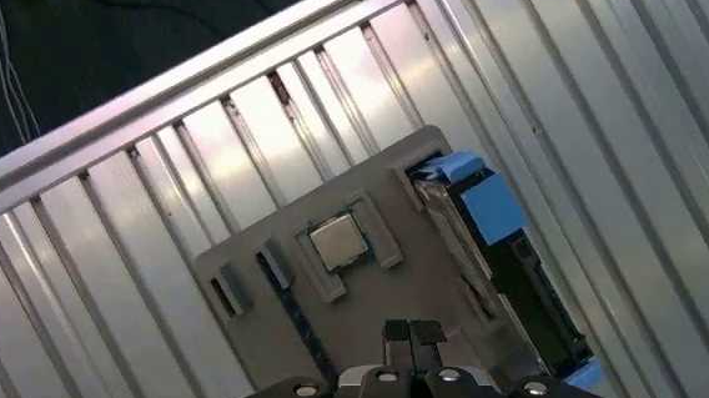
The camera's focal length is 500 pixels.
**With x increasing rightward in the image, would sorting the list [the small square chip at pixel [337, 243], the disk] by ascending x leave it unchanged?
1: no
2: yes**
2

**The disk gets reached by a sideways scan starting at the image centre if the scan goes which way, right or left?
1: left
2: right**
2

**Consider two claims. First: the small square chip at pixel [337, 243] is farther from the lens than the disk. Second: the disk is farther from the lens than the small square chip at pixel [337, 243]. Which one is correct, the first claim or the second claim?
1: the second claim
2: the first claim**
2

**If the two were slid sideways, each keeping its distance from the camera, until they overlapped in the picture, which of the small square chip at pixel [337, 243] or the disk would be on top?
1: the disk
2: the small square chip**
1

